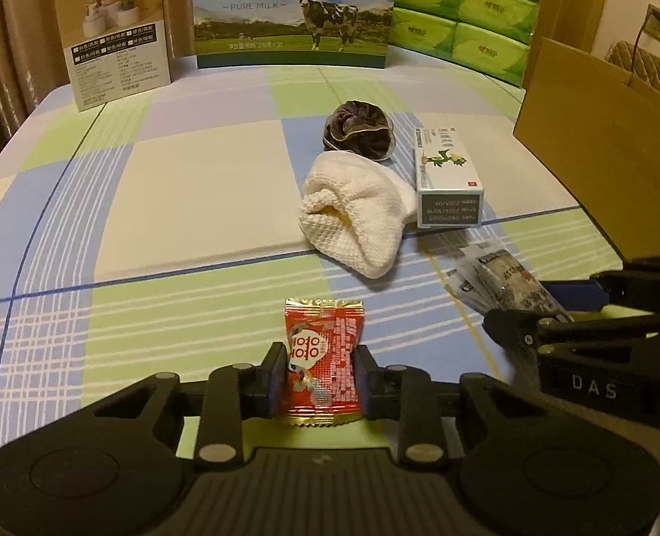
(1) For my depth test, please say which of point [322, 314] and the open cardboard box @ [616, 154] is the farther object.
Solution: the open cardboard box @ [616, 154]
(2) How far into the scene is the milk case @ [293, 13], counting from the camera?
Solution: 37.3cm
(3) How far away does the dark scrunchie @ [357, 128] sit from the point where this was shot?
Solution: 25.7cm
(4) Need depth of the white knitted cloth @ [359, 212] from the camera.
Solution: 18.5cm
(5) Is the white carton @ [447, 178] farther from the camera than the red candy packet @ [325, 339], or is it the other way around?
Solution: the white carton
(6) What's nearer the camera in this picture, the small box @ [115, 41] or the checked tablecloth @ [188, 192]?
Solution: the checked tablecloth
